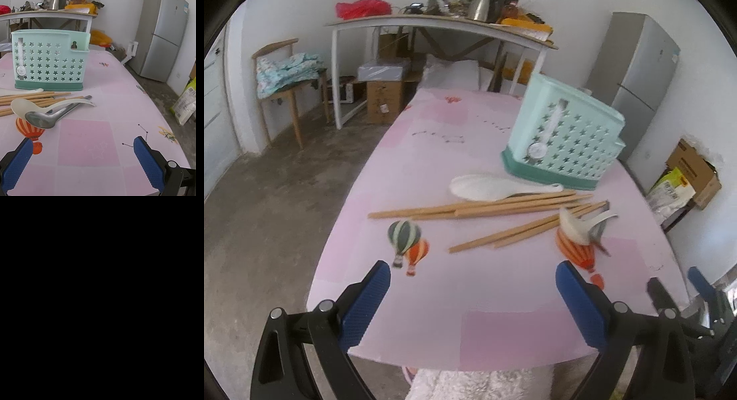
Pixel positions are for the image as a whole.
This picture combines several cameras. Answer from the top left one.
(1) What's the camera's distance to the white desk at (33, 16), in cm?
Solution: 71 centimetres
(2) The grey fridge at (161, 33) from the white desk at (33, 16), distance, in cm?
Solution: 166 centimetres
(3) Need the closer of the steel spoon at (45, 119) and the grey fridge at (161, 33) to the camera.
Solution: the steel spoon
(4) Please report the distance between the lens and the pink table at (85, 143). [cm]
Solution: 17 centimetres
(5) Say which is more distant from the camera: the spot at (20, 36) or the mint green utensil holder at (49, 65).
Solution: the mint green utensil holder at (49, 65)
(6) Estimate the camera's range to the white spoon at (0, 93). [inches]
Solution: 9 inches
